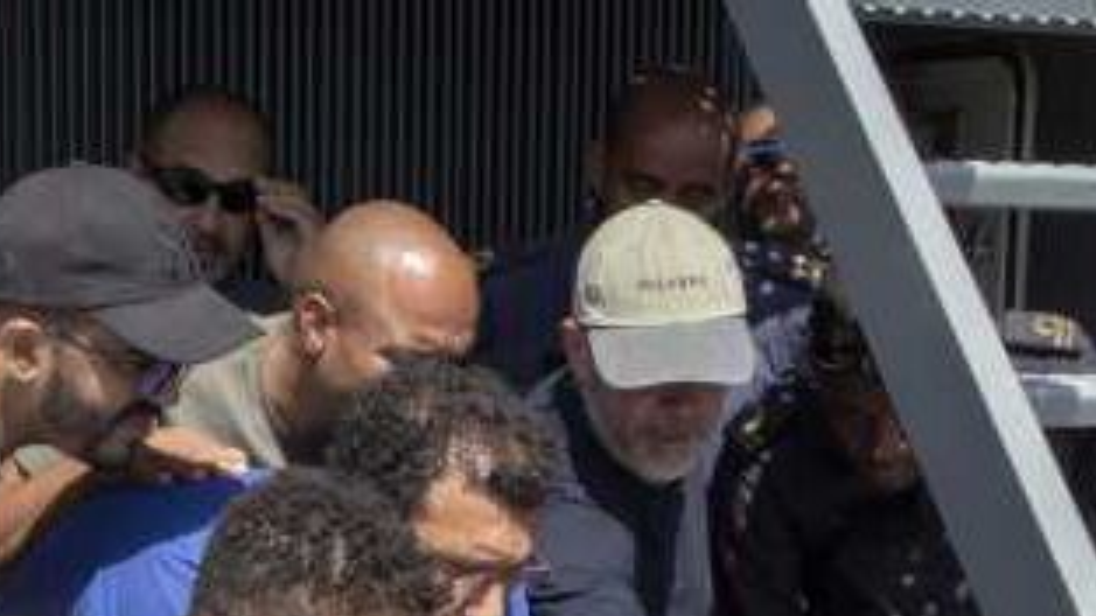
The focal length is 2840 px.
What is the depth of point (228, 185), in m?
4.035
